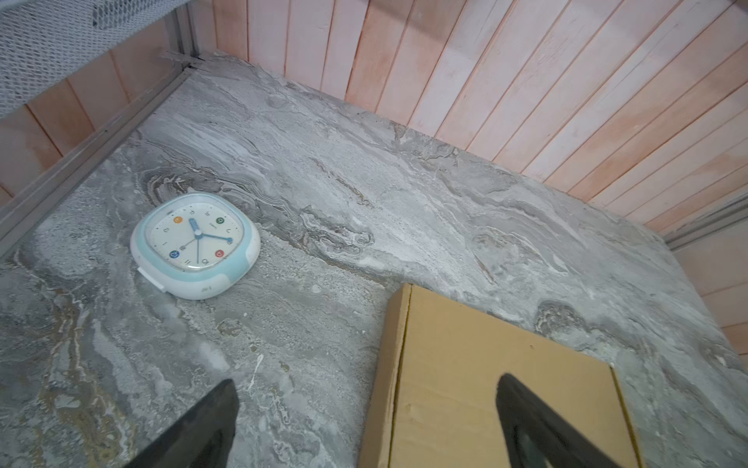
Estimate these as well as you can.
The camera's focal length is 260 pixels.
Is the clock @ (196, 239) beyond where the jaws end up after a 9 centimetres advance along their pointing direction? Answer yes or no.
yes
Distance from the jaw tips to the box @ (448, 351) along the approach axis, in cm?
approximately 12.4 centimetres
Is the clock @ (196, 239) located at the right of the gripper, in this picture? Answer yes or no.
no
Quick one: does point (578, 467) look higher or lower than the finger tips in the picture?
lower
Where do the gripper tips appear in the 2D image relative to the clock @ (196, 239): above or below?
below
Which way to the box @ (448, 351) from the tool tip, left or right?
right
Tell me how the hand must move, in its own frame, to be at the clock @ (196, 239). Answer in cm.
left: 15.9 centimetres, down: 2.3 centimetres, forward: 16.4 centimetres
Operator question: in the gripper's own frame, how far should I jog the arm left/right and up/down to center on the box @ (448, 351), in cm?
right: 8.4 centimetres, down: 12.1 centimetres
